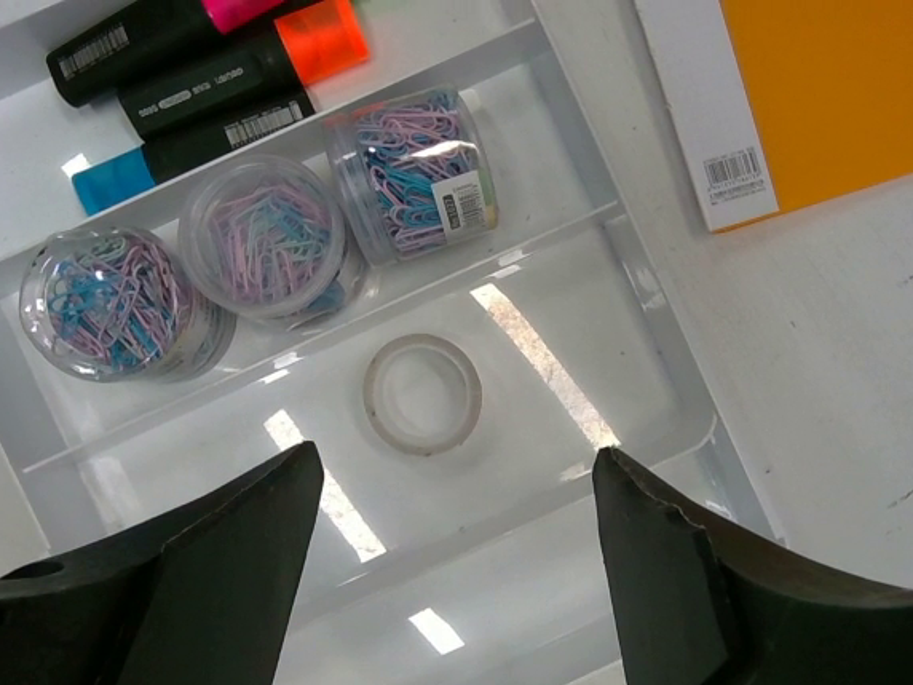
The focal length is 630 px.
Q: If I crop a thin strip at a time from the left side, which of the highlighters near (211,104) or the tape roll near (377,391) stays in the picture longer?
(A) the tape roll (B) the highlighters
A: A
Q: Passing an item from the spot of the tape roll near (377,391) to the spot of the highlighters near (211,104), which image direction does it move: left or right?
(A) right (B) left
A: B
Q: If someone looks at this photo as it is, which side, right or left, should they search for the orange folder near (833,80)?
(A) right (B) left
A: A
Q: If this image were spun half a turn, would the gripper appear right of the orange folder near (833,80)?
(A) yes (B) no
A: A
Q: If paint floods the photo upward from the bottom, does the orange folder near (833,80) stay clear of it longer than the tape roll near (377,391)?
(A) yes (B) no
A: A
